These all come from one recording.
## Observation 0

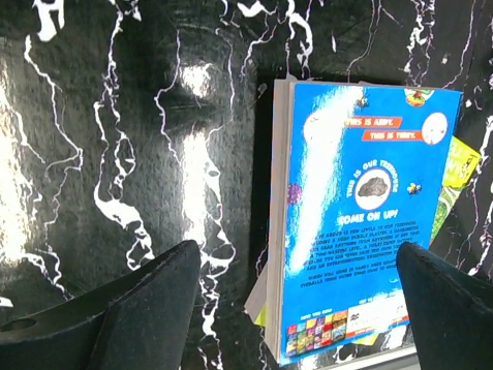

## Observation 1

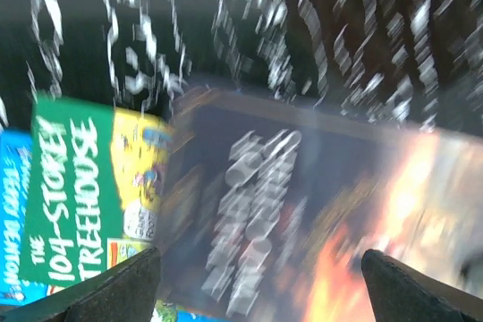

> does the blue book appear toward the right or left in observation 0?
Right.
